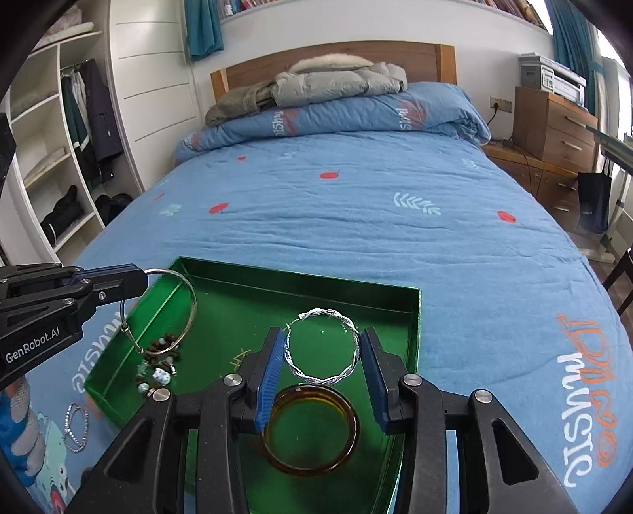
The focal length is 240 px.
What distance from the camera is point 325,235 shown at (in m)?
0.35

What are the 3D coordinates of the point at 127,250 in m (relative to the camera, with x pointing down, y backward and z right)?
(-0.044, -0.409, -0.427)

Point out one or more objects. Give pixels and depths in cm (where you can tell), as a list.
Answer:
- chain bracelet [75, 426]
- thin silver bangle [166, 308]
- twisted silver bracelet [323, 348]
- amber bangle [311, 428]
- green tray [414, 316]
- bed [356, 221]: 36.9 cm

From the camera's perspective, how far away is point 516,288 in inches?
8.91

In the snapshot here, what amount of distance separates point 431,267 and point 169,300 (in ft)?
1.10

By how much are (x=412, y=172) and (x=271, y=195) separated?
1.070 feet

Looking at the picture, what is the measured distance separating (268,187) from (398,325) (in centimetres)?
42.3

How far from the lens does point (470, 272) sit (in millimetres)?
259

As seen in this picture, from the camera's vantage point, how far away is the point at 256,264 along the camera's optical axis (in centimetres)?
31.4

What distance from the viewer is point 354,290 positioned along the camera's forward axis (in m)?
0.23

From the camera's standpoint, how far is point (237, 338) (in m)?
0.23

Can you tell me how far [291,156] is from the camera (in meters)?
0.69

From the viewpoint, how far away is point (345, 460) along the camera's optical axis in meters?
0.13

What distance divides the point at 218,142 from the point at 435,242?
1.14 m

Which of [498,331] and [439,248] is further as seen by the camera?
[439,248]

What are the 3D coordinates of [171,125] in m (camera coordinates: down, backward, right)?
(-0.970, -1.197, -1.015)

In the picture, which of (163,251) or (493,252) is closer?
(493,252)

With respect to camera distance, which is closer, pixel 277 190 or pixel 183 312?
pixel 183 312
